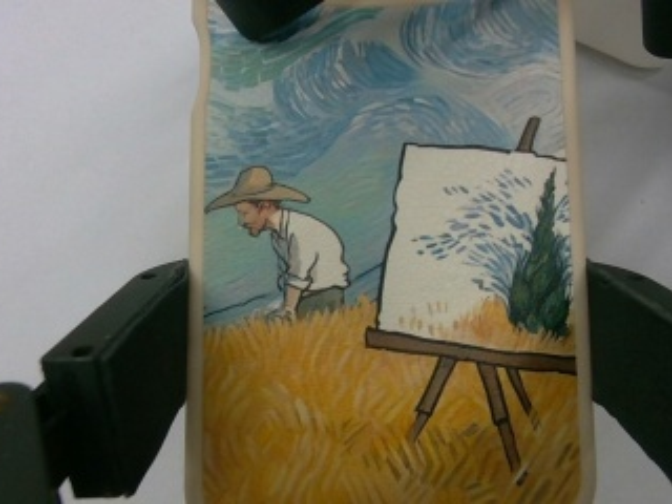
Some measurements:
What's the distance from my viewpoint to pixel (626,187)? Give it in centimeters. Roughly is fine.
19 cm

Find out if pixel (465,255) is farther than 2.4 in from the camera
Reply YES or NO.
YES

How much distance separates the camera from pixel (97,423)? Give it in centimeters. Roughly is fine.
6 cm

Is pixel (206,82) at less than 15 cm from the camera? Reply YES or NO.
YES

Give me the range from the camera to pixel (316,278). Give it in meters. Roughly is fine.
0.08 m

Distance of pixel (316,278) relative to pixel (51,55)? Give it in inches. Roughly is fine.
11 in

